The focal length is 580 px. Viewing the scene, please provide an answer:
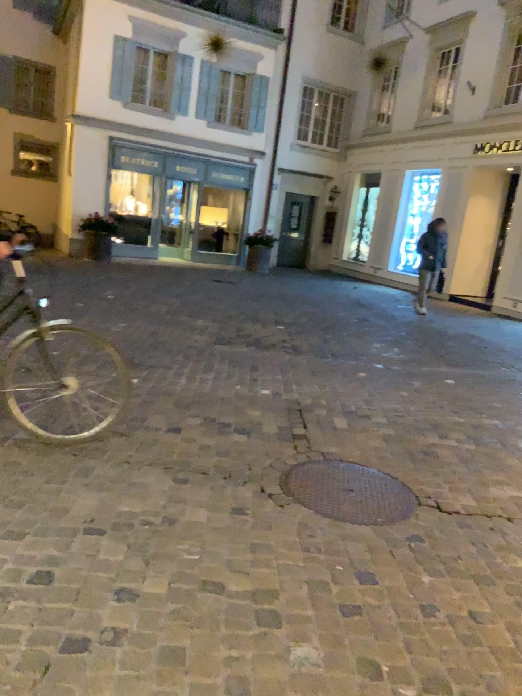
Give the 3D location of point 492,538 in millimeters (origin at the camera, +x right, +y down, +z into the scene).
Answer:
(1092, 932, 2732)

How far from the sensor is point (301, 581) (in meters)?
2.22

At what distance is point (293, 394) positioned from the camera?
453cm

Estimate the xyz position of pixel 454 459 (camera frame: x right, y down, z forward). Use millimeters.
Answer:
(1218, 748, 3645)

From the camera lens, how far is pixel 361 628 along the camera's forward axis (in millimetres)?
1990

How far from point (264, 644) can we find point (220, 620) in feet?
0.57

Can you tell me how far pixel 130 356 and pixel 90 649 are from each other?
11.1 feet

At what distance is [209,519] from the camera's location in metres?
2.60

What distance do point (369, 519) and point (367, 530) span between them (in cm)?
12

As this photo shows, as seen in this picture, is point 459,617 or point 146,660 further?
point 459,617

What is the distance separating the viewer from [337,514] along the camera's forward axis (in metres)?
2.81

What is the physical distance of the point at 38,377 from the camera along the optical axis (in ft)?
13.0

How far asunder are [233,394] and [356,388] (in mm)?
1126

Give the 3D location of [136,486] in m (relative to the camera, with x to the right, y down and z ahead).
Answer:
(-0.60, 0.71, 2.82)

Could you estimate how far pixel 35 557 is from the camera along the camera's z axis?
2.13 meters

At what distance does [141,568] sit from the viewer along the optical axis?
7.07 ft

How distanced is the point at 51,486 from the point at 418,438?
2392 mm

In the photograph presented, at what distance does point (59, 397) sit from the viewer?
3.70m

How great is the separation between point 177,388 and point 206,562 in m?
2.15
